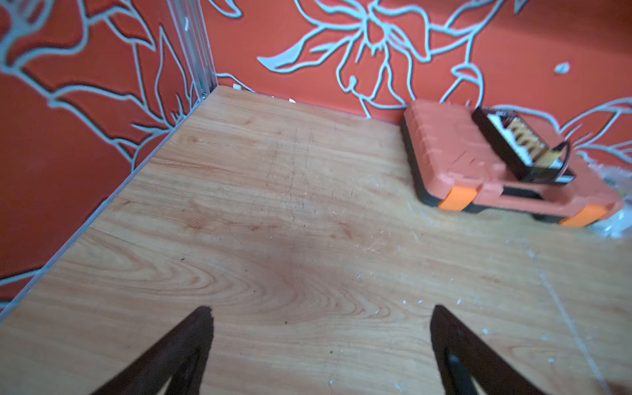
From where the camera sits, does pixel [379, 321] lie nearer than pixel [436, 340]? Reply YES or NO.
NO

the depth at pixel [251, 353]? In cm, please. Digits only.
20.0

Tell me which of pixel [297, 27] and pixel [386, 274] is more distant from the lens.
pixel [297, 27]

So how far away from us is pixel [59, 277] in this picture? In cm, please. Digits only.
21.9

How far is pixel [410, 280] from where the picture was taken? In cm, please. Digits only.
25.6

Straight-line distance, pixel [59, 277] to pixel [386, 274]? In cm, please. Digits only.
34.0

